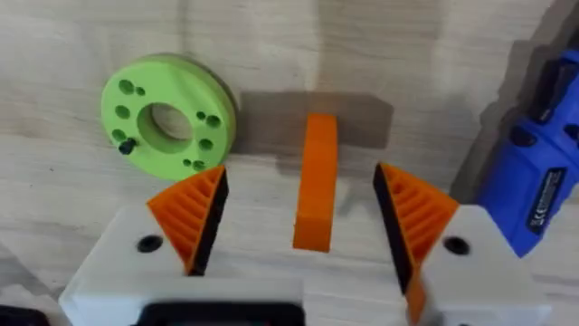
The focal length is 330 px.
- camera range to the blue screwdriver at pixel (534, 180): 19.6cm
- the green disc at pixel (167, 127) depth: 24.4cm
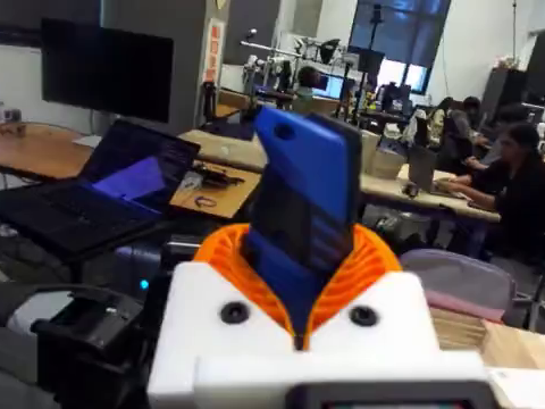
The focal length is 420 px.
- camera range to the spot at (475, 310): 77.3cm
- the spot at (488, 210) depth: 212.1cm
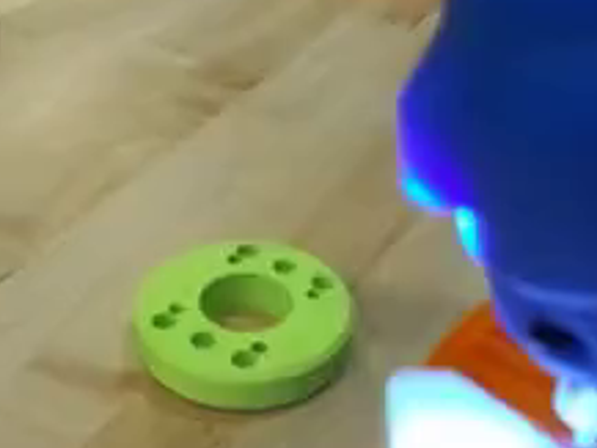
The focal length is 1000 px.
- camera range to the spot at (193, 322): 39.7cm
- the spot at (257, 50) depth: 64.4cm
